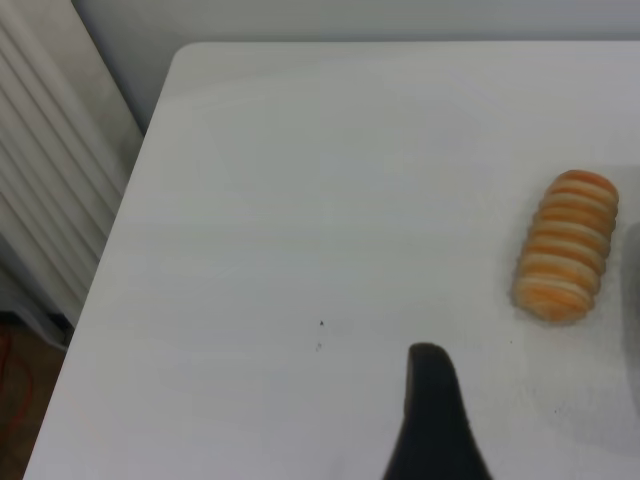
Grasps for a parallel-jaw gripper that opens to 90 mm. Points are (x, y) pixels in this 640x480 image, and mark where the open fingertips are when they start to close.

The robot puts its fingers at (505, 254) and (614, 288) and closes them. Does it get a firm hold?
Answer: Yes

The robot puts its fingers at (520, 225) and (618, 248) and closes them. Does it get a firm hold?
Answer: Yes

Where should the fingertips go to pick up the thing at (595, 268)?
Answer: [[514, 234], [618, 263]]

